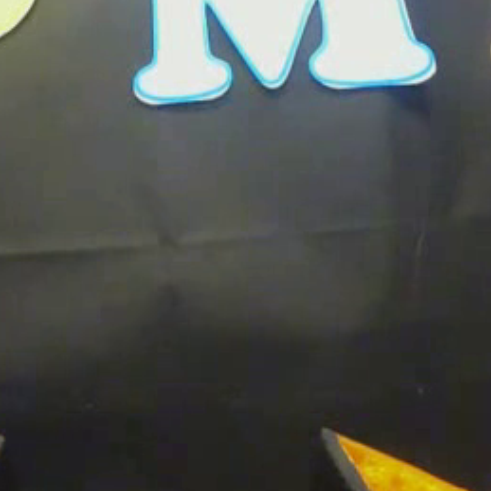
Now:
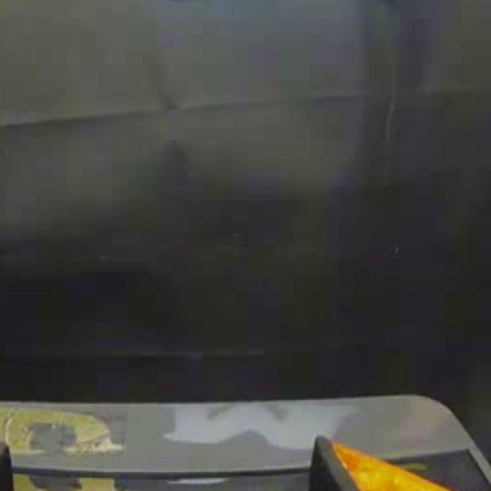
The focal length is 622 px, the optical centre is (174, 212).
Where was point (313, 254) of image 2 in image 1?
[328, 398]
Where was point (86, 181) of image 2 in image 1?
[70, 320]
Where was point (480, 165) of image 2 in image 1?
out of view
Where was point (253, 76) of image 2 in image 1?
[264, 201]
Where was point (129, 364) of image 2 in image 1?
out of view
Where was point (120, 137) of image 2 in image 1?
[109, 271]
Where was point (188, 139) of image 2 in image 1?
[188, 274]
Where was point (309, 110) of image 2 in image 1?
[328, 240]
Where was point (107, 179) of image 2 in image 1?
[94, 318]
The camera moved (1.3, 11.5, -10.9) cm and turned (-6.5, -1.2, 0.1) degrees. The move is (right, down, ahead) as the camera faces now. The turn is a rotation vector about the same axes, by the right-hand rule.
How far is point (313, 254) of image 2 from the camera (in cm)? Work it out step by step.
In image 1: (328, 398)
Lens distortion: too large to triangulate
Estimated depth ~ 86.8 cm
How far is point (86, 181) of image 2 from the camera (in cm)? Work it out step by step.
In image 1: (70, 320)
Lens distortion: too large to triangulate
Estimated depth ~ 84.9 cm
